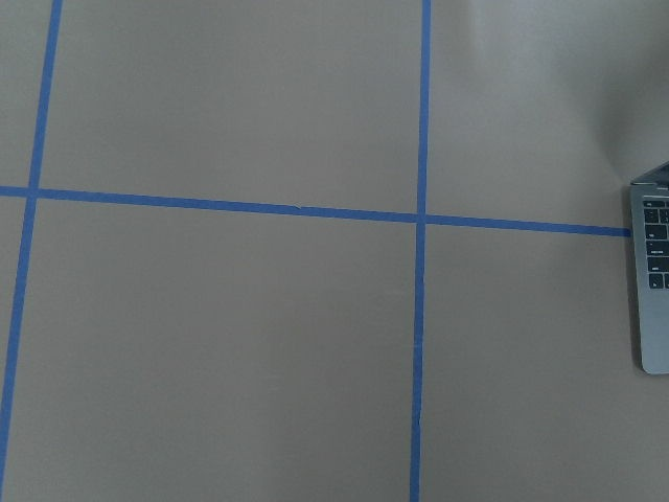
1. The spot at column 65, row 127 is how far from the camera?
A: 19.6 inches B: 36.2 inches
A
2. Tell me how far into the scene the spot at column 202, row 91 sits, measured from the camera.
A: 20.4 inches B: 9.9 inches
A
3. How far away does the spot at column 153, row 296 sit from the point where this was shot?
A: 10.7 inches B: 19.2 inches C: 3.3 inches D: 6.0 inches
B
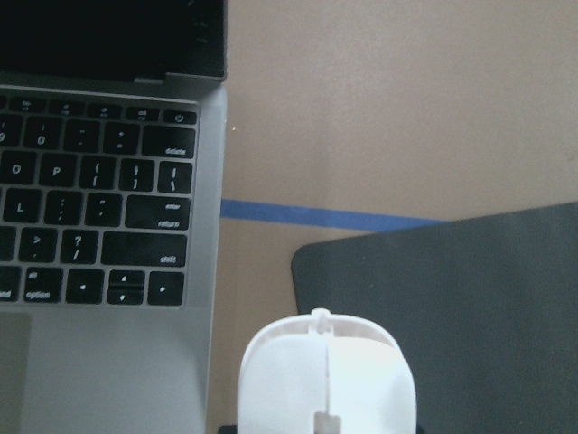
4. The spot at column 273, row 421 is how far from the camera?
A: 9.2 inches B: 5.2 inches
B
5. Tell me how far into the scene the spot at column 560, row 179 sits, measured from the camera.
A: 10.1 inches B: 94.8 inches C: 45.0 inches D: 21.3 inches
A
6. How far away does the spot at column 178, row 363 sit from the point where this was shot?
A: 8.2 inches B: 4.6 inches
A
